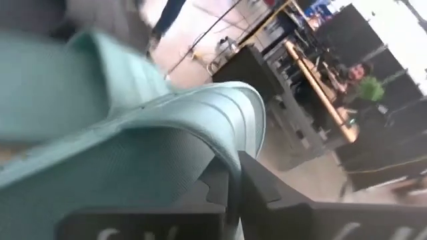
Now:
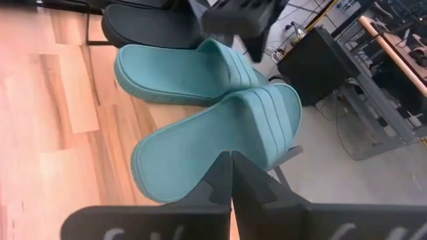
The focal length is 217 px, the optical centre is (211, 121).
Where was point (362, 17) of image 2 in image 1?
[287, 42]
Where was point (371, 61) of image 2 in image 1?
[291, 80]
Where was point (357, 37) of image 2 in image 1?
[281, 59]
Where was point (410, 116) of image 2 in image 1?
[321, 131]
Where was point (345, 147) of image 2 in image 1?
[271, 159]
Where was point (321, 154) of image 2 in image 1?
hidden
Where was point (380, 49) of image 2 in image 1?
[298, 71]
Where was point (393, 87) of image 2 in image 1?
[309, 105]
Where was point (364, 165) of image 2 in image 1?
[286, 175]
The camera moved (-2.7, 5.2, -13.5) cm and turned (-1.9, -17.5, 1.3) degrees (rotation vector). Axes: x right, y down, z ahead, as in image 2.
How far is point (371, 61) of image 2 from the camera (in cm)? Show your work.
Same point in image 1: (291, 80)
Lens distortion: small
Corrected for the turn = (291, 80) rotated by (1.9, 17.5, -1.3) degrees = (379, 61)
Shift in x = 379 - 371 = 8 px, too small to triangulate
Depth by eye ≈ 225.0 cm
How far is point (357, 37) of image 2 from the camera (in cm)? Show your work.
Same point in image 1: (281, 59)
Lens distortion: small
Corrected for the turn = (281, 59) rotated by (1.9, 17.5, -1.3) degrees = (365, 37)
Shift in x = 365 - 357 = 8 px, too small to triangulate
Depth by eye ≈ 232.1 cm
